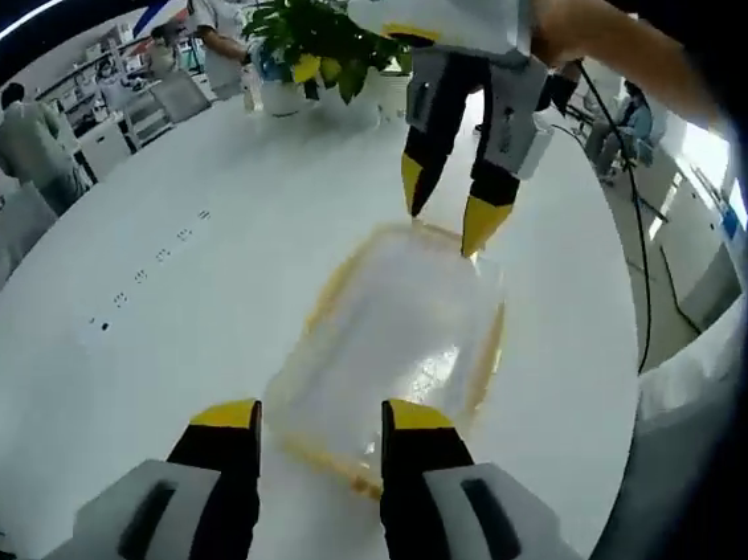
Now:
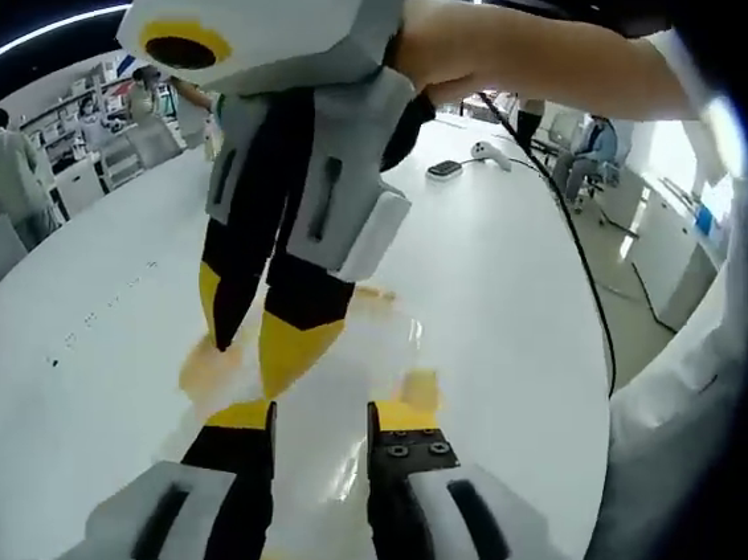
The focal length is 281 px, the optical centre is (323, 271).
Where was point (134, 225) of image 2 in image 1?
[177, 178]
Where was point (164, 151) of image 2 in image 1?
[192, 104]
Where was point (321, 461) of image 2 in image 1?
hidden
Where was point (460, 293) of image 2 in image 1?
[514, 252]
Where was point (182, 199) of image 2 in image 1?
[225, 149]
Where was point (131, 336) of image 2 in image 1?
[190, 291]
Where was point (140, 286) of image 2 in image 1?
[194, 239]
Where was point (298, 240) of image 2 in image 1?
moved
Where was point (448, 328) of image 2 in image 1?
[505, 286]
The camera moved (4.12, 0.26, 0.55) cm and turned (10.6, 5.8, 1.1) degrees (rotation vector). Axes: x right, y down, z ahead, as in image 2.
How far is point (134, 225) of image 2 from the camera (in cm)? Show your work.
Match in image 1: (177, 178)
Lens distortion: too large to triangulate
Depth ~ 47.1 cm
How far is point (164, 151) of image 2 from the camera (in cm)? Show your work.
Match in image 1: (192, 104)
Lens distortion: too large to triangulate
Depth ~ 199.6 cm
